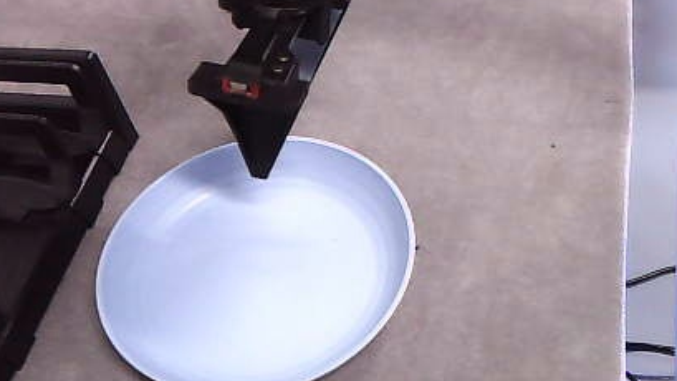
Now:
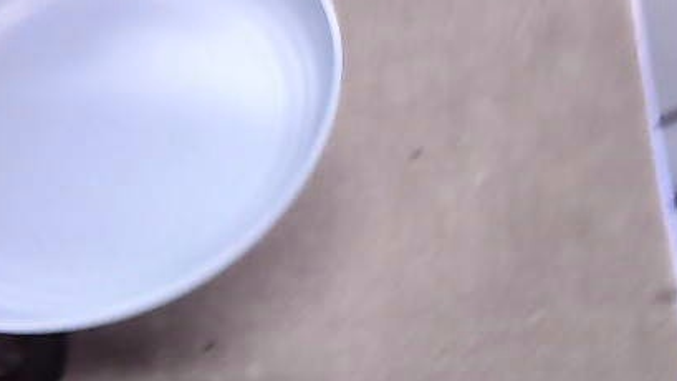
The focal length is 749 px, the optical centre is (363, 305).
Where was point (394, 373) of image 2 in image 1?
out of view
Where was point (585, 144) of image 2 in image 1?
[563, 277]
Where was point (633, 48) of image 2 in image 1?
[618, 208]
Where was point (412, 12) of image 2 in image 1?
[435, 128]
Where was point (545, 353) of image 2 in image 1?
out of view
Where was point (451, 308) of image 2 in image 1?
out of view
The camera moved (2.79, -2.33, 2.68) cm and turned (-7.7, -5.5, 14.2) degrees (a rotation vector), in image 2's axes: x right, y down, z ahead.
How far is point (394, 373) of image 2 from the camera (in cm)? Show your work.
Same point in image 1: out of view, so can't triangulate
Depth ~ 38.6 cm
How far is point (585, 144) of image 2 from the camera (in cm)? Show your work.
Same point in image 1: (563, 277)
Lens distortion: small
With the camera's turn undone = (563, 277) rotated by (7.7, 5.5, -14.2) degrees = (620, 113)
Disparity in x = 620 - 585 = 35 px
Pixels from centre = 620 - 363 = 257 px
Depth = (focal length * move right - pixels from centre * move ahead) / disparity = (749 * 2.79 - 257 * 2.68) / 35 = (2089.71 - 688.76) / 35 = 1400.95 / 35 = 40.0 cm
